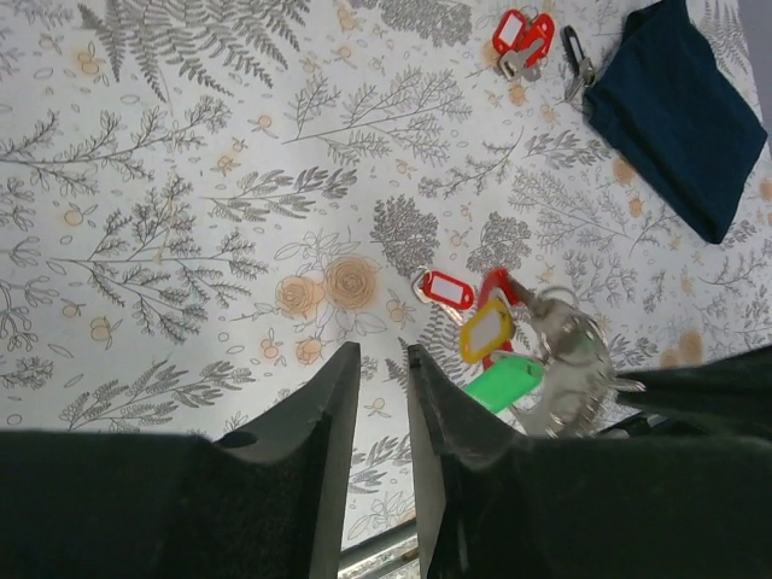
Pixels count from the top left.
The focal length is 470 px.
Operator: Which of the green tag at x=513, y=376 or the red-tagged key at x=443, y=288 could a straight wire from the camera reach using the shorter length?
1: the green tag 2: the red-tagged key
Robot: 1: the green tag
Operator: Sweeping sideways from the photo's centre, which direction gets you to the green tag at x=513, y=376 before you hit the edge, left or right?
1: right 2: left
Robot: 1: right
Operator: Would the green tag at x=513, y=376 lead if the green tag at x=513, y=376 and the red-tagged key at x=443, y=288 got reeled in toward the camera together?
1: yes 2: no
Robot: 1: yes
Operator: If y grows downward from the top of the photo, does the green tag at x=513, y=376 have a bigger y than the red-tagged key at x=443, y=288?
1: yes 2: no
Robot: 1: yes
